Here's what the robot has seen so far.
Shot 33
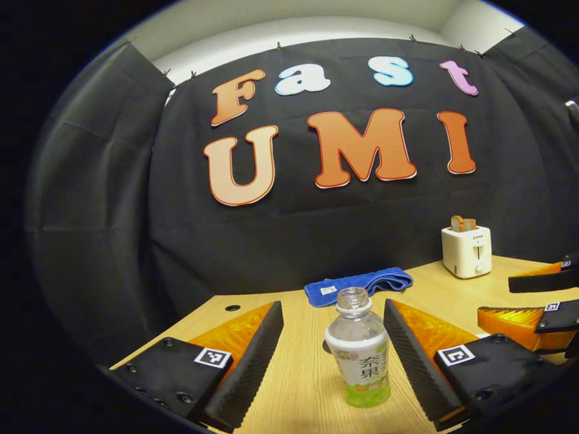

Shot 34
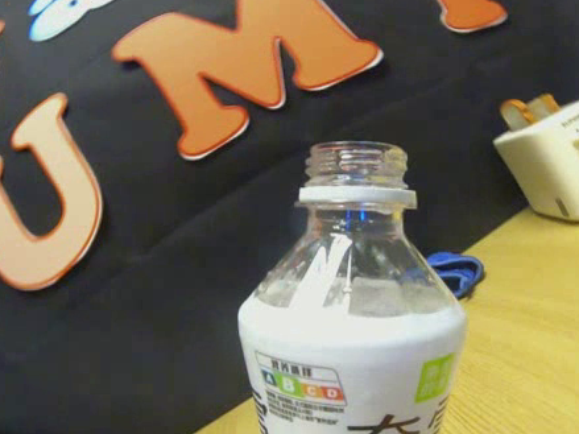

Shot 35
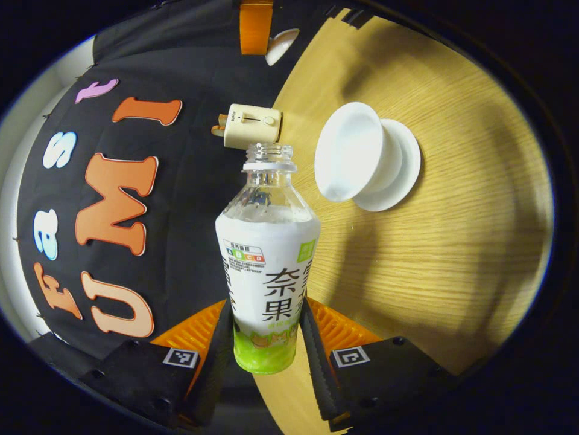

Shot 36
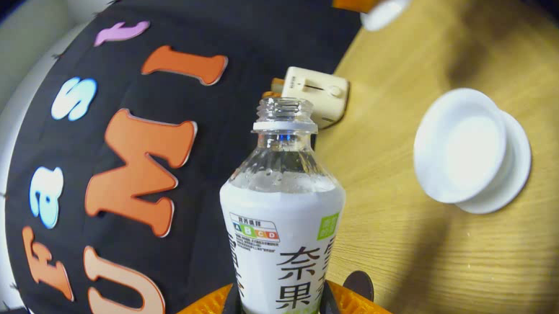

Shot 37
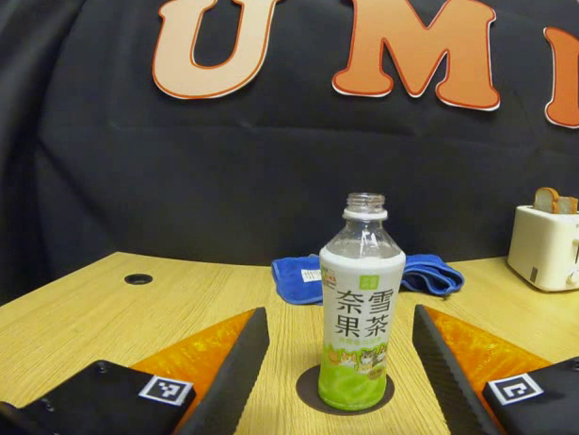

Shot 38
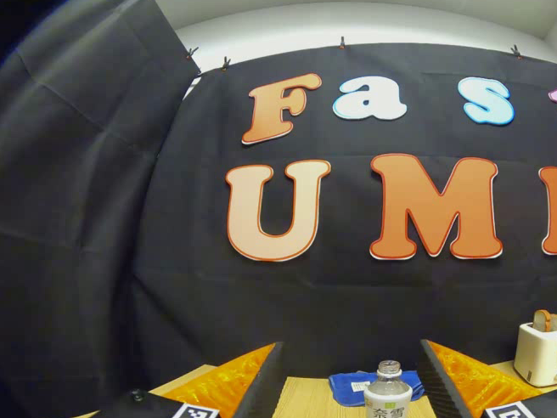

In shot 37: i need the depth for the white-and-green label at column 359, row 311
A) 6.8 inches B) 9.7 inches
A
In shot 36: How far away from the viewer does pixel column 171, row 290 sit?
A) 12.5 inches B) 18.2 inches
B
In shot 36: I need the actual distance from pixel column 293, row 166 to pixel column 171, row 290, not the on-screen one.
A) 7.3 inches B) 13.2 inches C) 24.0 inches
C
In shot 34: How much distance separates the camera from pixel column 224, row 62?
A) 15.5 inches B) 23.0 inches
B
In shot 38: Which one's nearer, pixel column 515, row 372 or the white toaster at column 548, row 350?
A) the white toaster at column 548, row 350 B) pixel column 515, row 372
A
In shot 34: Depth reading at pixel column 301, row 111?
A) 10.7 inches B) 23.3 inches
B
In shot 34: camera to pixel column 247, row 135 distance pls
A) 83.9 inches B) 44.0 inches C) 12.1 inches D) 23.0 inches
D
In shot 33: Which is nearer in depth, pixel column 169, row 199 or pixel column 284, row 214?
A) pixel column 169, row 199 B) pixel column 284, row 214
B
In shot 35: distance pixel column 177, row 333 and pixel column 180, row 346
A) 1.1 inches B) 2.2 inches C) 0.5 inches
C
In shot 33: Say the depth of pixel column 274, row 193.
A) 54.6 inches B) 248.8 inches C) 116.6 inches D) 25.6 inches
D
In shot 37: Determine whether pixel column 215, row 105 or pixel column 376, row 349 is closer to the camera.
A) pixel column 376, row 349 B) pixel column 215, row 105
A
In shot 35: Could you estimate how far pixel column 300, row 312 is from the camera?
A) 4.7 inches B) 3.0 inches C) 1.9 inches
A
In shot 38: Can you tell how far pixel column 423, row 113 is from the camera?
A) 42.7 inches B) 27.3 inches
B
